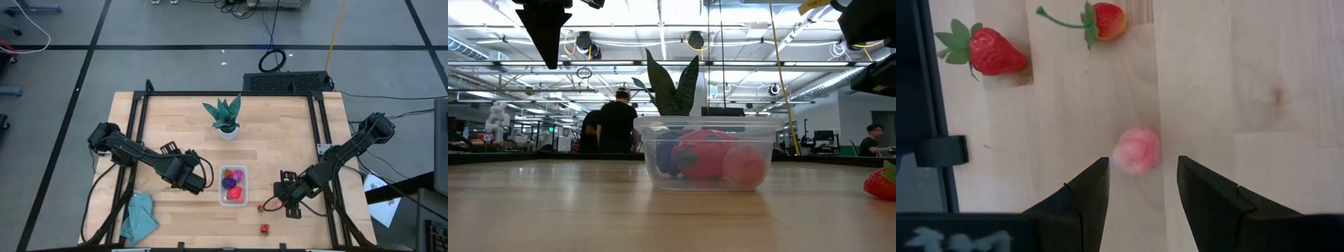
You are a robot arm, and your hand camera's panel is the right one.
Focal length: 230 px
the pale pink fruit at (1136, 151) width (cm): 3.0
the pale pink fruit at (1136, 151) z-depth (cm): 13.9
